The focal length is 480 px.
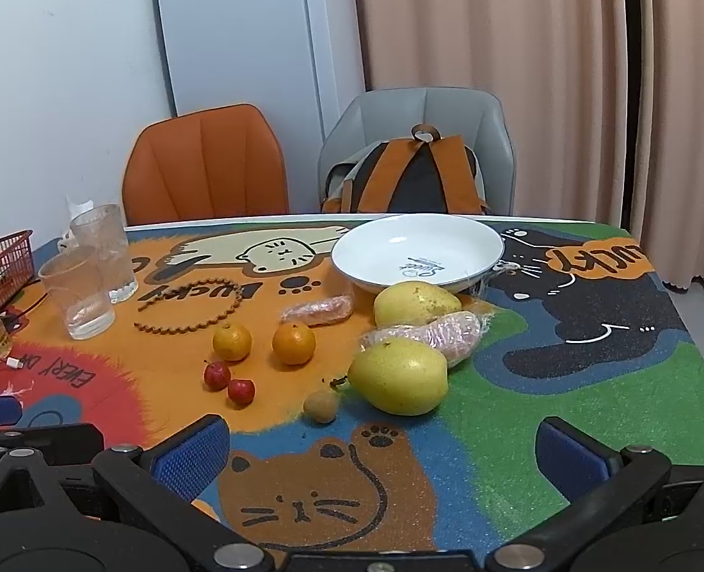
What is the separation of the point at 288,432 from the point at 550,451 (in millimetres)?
294

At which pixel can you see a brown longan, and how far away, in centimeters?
(321, 407), 37.5 centimeters

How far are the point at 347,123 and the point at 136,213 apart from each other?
64.3 centimetres

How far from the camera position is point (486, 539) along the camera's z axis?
26.7 centimetres

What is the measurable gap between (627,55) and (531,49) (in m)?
0.351

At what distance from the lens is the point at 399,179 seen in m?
0.994

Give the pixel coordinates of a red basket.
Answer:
(4, 266)

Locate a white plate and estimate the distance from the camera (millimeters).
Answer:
[418, 251], 619 millimeters

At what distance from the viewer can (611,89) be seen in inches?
56.08

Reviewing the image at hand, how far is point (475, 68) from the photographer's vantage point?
1565mm

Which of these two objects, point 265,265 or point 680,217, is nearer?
point 265,265

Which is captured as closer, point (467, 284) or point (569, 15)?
point (467, 284)

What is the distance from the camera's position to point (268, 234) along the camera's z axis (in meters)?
0.761

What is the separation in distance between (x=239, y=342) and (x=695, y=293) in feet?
6.584

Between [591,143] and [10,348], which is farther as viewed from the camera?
[591,143]

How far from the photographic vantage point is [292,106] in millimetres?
1316

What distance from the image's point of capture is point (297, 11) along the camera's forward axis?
46.35 inches

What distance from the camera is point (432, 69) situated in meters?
1.605

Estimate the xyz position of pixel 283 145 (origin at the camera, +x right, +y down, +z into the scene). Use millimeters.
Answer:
(-206, -419, 1376)

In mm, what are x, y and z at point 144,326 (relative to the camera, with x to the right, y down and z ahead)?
(-257, 48, 551)
